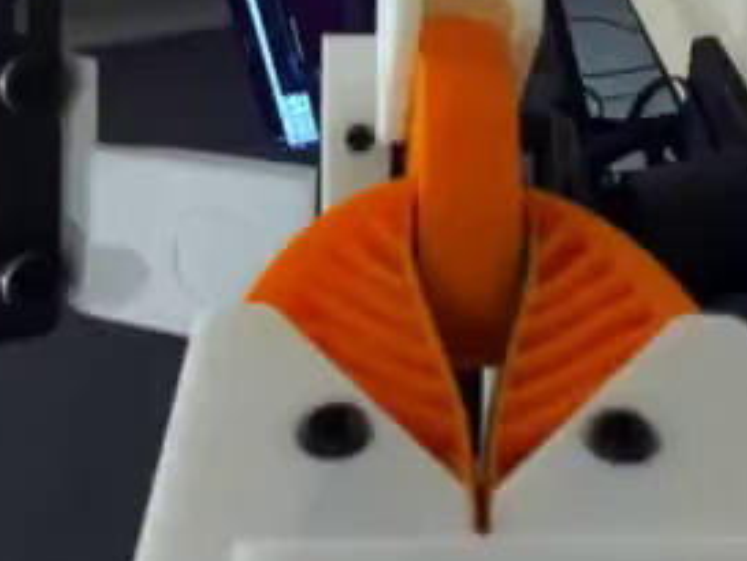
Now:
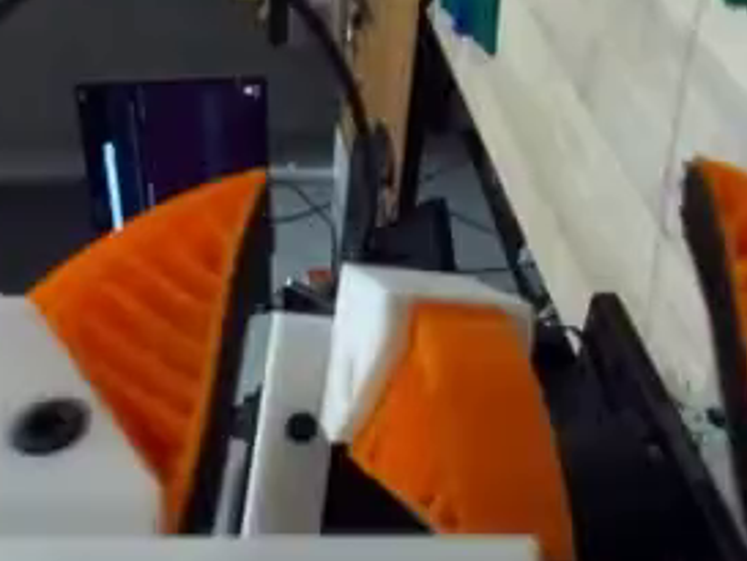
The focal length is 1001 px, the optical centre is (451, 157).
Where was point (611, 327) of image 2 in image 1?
[711, 68]
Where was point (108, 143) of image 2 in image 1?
out of view
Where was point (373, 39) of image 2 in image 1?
out of view
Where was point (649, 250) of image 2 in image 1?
out of view
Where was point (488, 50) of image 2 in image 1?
out of view
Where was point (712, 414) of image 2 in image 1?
out of view
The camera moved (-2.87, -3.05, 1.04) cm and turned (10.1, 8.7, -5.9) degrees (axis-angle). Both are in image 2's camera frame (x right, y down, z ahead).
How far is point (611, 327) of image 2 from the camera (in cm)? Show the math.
Same point in image 1: (711, 68)
Lens distortion: small
Without the rotation = (711, 68) rotated by (-10.1, -8.7, 5.9) degrees = (552, 264)
Disparity in y = 264 - 327 = -63 px
Pixels from centre = 264 - 157 = 107 px
Depth = (focal length · move down - pixels from centre · move ahead) / disparity = (1001 · (-3.05) - 107 · 1.04) / (-63) = (-3053.05 - 111.28) / (-63) = -3164.33 / (-63) = 50.2 cm
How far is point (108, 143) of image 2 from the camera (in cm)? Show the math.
Same point in image 1: out of view, so can't triangulate
Estimated depth ≈ 225.0 cm
